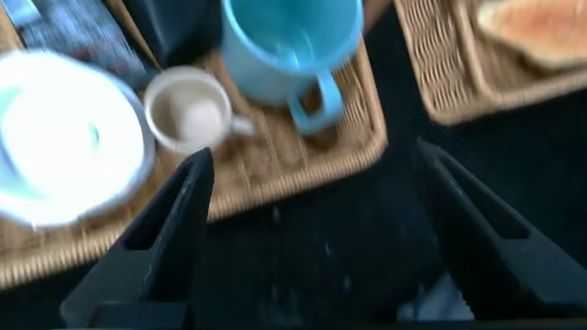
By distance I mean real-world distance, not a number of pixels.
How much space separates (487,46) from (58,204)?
0.400 m

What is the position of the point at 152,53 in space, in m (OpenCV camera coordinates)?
(-0.097, -0.079, 0.212)

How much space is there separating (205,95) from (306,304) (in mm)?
187

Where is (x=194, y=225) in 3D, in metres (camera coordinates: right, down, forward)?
(-0.030, 0.020, 0.094)

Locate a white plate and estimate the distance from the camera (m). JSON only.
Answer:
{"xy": [63, 137], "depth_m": 0.191}

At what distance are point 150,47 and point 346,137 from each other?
160 mm

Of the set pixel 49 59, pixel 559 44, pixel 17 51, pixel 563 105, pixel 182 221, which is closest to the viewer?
pixel 182 221

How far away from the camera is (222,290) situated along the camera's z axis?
0.235 m

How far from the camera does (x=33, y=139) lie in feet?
0.614

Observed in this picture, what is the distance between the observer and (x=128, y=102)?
185 millimetres

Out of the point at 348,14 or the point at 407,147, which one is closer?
the point at 348,14

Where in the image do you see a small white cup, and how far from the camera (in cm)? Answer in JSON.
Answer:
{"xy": [188, 109], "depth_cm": 22.3}

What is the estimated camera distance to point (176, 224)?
81mm

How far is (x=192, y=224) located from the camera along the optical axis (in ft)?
0.303

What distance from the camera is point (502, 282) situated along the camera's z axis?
6.9cm

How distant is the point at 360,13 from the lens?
16.6 cm

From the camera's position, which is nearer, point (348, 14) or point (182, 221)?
point (182, 221)

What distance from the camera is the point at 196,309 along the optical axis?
0.753ft

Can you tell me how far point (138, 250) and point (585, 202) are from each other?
1.476 ft
